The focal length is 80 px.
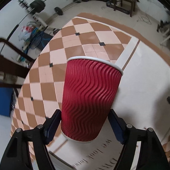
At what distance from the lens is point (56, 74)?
0.633 feet

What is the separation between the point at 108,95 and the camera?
3.44 inches

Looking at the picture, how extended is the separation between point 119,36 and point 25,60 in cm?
172.9

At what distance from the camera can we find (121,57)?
0.527ft

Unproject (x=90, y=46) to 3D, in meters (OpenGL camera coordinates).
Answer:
(0.014, 0.095, -0.182)

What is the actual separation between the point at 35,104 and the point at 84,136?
180mm

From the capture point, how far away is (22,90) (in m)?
0.223

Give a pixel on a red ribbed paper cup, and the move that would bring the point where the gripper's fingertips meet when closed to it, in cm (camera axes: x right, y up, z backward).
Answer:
[88, 99], offset (0.6, 2.5, 4.5)

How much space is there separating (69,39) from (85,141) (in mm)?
242

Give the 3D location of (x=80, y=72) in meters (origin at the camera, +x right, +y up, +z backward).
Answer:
(-0.005, 0.013, -0.085)

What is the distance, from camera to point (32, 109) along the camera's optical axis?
0.654ft

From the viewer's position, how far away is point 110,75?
82 mm

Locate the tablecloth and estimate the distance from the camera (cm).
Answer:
(142, 81), 14.1 cm

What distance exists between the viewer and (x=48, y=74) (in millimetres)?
199

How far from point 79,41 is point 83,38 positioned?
1.5cm

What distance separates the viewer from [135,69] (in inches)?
5.87

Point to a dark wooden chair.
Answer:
(2, 69)

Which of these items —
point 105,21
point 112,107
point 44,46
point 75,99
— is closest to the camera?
point 75,99

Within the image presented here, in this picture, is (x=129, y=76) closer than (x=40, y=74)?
Yes

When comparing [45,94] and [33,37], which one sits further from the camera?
[33,37]
